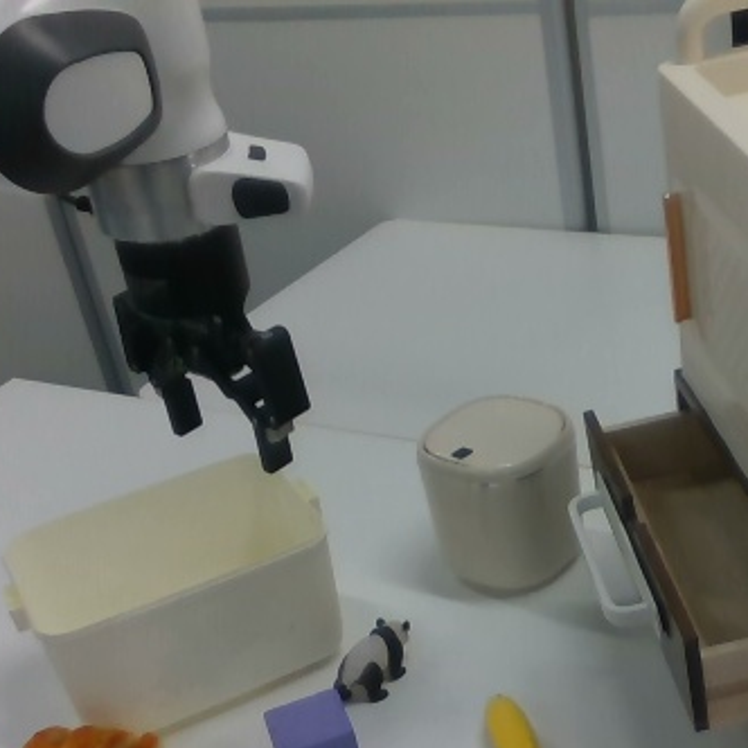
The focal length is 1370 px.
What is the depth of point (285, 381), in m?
0.858
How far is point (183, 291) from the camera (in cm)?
82.8
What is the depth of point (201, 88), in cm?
78.3
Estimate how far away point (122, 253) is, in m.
0.826
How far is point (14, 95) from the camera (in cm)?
67.0
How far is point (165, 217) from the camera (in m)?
0.794
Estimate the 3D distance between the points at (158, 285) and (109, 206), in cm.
5.4
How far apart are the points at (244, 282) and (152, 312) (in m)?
0.060
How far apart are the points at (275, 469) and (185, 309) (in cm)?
12.5
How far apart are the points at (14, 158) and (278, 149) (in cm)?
18.4
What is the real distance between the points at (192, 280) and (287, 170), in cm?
8.8
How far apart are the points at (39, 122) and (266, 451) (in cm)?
27.2
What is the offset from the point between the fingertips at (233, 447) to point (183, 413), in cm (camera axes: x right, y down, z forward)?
-3.7, -2.4, 1.3
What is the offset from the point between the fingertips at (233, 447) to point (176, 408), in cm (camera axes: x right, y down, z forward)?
-4.0, -2.7, 0.7
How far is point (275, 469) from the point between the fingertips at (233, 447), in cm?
5.0
